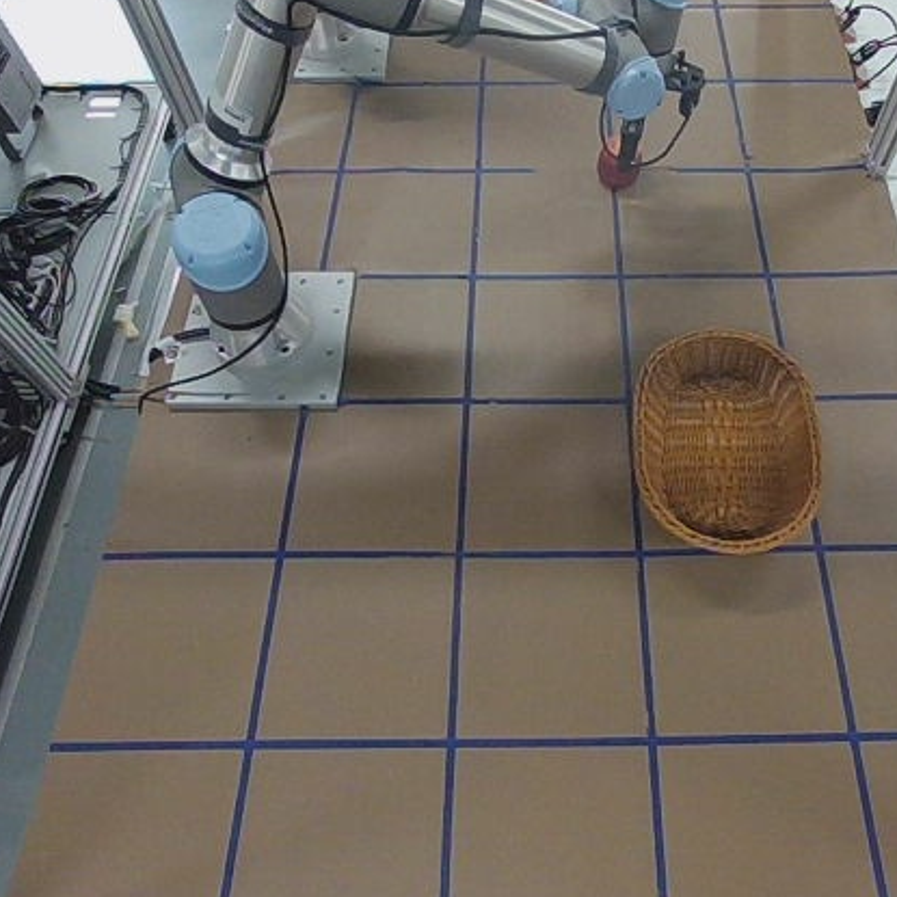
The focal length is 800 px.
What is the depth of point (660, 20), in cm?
110.0
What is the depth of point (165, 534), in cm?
107.6
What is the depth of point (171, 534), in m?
1.078
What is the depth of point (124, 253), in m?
2.236
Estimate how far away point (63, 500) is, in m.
1.981
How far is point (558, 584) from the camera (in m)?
1.041
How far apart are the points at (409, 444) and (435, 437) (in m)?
0.039
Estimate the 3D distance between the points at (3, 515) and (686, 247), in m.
1.605
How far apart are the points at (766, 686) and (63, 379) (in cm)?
180.9
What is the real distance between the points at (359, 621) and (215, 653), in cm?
18.1
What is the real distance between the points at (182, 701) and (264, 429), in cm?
38.4
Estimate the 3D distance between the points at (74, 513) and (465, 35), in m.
1.659
